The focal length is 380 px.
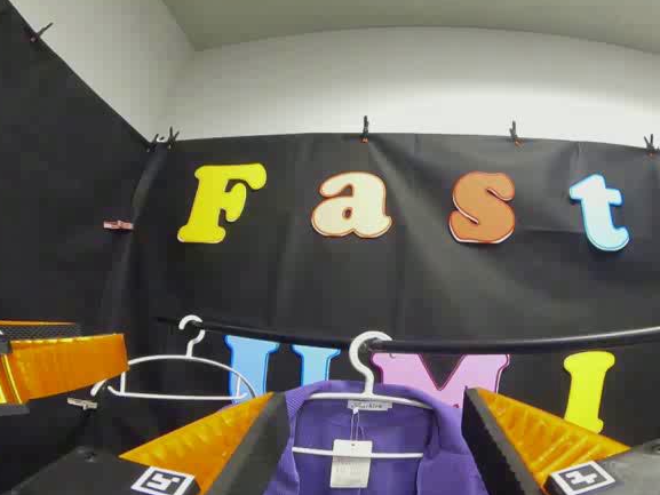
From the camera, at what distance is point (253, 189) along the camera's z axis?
1.129 metres

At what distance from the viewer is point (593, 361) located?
71.4 centimetres

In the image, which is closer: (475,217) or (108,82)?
(475,217)

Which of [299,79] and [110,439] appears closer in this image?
[110,439]

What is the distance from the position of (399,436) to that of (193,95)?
2242mm

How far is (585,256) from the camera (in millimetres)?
833

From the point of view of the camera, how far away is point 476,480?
34.4cm

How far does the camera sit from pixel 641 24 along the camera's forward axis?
4.118 feet

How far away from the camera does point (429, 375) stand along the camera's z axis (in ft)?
2.653

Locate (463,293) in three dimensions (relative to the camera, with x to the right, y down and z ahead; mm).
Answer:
(338, 137, 881)

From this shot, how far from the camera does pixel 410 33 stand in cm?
187.3

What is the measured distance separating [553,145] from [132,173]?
4.821ft

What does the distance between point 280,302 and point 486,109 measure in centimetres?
137.8

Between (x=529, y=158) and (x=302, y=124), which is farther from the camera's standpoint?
(x=302, y=124)

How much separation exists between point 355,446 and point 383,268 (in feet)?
2.002

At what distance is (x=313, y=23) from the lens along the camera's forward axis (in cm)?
195.6

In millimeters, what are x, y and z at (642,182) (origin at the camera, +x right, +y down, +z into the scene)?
(1032, -230, 866)

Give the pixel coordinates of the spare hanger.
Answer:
(174, 376)
